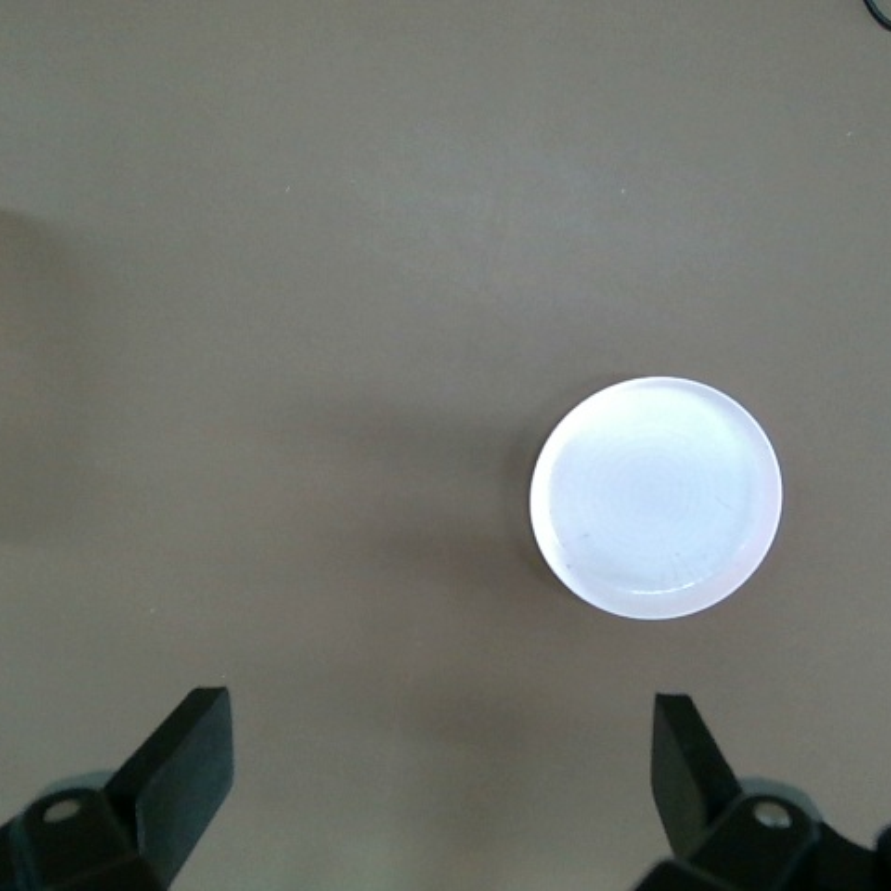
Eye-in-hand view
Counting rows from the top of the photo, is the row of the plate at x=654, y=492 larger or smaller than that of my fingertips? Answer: Smaller.
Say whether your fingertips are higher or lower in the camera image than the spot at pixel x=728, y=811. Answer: Higher.
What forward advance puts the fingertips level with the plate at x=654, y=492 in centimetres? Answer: 37.8
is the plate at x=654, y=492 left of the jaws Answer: No.
